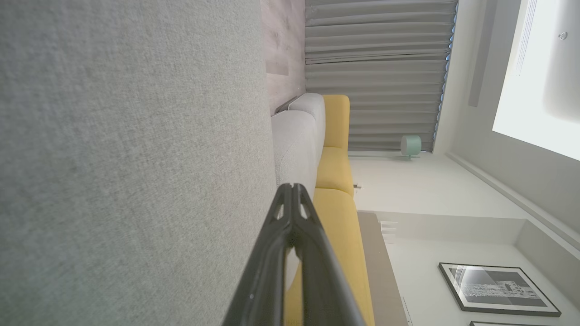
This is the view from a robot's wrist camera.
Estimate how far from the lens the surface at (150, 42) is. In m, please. 0.126 m.
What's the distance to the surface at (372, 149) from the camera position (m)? 3.726 m.
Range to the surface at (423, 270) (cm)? 169.4 cm.
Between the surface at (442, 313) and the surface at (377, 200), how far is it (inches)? 41.2 in.
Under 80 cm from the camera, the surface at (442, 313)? No.
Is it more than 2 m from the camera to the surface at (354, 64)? Yes.
